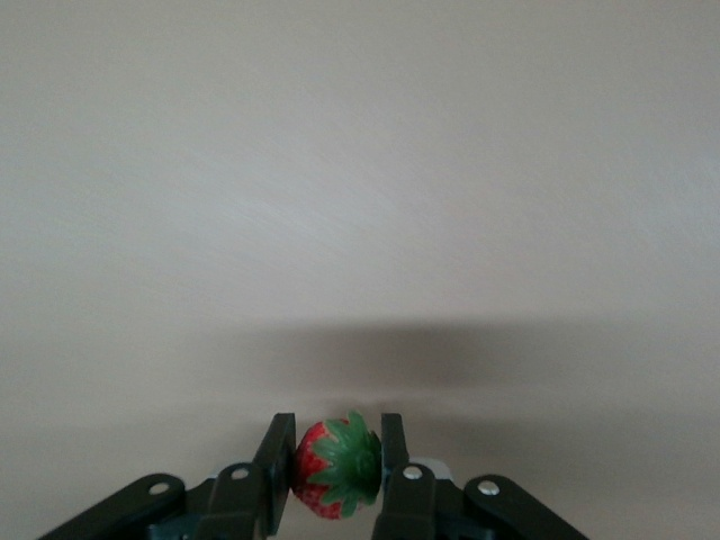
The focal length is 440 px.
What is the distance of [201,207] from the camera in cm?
20.5

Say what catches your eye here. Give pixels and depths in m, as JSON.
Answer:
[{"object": "small red strawberry", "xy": [334, 466], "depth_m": 0.140}]

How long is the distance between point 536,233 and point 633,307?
58 millimetres

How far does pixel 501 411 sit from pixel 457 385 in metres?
0.024

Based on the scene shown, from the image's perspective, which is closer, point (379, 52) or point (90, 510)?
point (90, 510)

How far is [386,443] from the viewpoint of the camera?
0.137 meters

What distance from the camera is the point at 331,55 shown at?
8.06 inches

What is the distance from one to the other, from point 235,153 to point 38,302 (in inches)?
4.64

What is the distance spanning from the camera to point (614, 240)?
0.203m

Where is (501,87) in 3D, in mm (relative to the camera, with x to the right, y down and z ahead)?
(65, -88, 204)

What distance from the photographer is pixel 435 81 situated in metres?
0.204

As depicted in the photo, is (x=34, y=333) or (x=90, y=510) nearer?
(x=90, y=510)

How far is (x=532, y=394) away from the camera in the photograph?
0.669 feet

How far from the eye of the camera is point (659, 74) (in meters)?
0.204

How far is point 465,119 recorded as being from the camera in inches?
8.04

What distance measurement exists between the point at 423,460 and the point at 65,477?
169 millimetres

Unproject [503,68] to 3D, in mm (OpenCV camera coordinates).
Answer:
(66, -97, 204)
